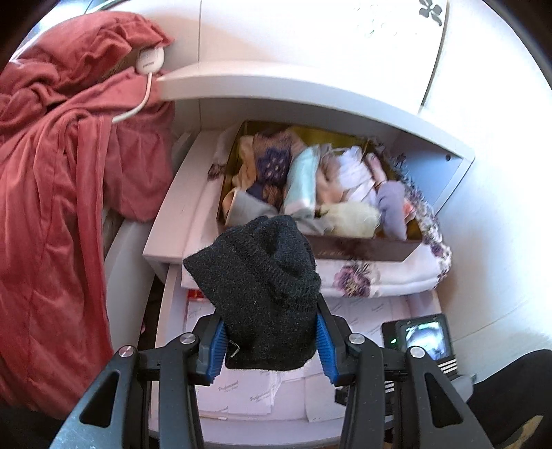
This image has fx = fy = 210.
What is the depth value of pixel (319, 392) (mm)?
283 mm
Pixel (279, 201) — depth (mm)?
271 mm
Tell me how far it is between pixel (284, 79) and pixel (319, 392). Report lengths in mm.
451 mm
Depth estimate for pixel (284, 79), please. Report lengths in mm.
199 mm
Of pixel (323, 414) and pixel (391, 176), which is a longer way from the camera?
pixel (391, 176)
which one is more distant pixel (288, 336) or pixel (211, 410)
pixel (211, 410)
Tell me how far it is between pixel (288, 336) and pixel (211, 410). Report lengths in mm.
287 mm
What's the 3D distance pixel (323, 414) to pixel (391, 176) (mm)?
430 mm
